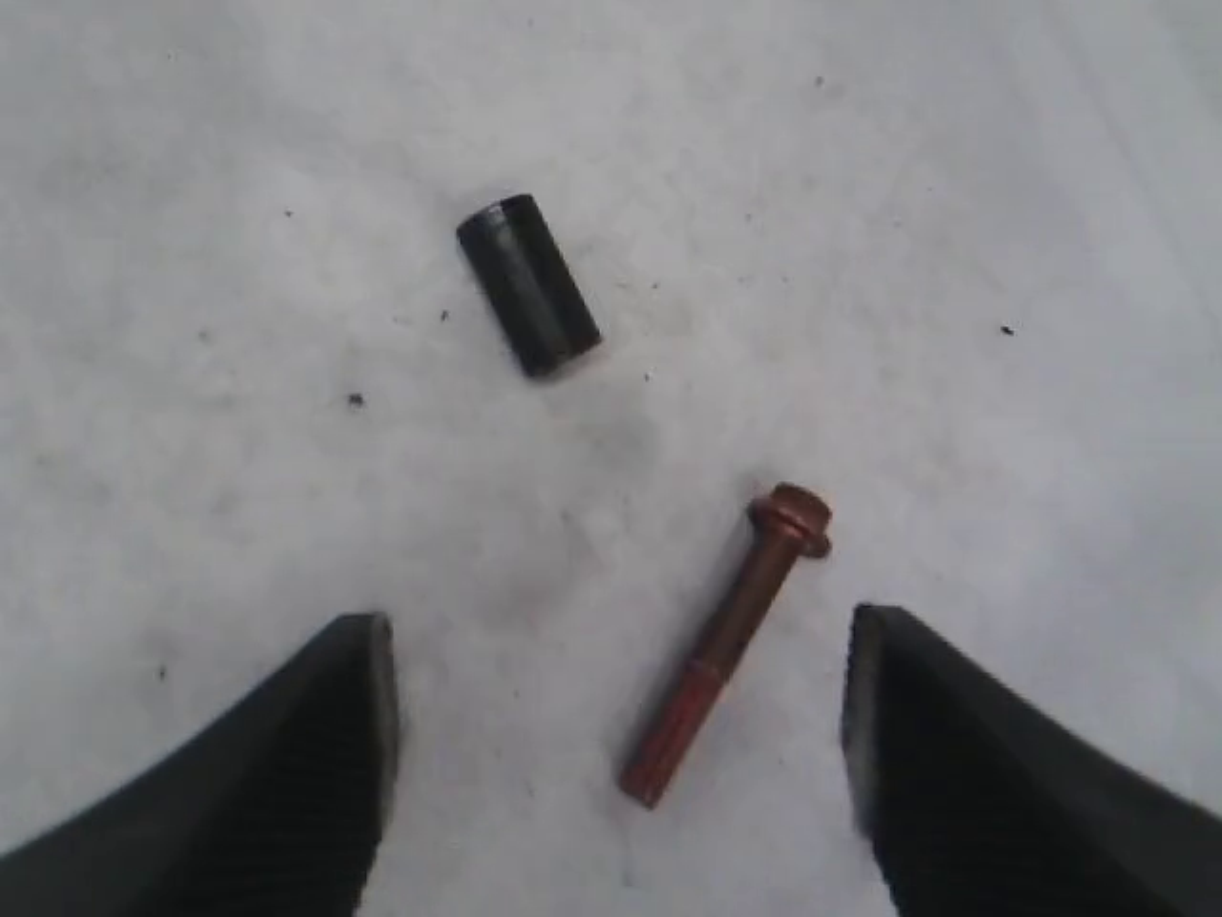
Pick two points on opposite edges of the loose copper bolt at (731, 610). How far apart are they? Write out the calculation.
Physical span ≈ 7.3 cm
Edges: (619, 777), (812, 493)
Span in the image = √((812 − 619)² + (777 − 493)²) = 343 px
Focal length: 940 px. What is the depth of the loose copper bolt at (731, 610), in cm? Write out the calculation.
Depth = focal length × physical span ÷ span in the image = 940 × 7.3 ÷ 343 = 20.0 cm
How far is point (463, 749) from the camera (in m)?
0.181
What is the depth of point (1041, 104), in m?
0.288
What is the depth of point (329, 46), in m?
0.189
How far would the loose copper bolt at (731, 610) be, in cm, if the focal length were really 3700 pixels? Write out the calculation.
Depth = focal length × physical span ÷ span in the image = 3700 × 7.3 ÷ 343 = 78.7 cm
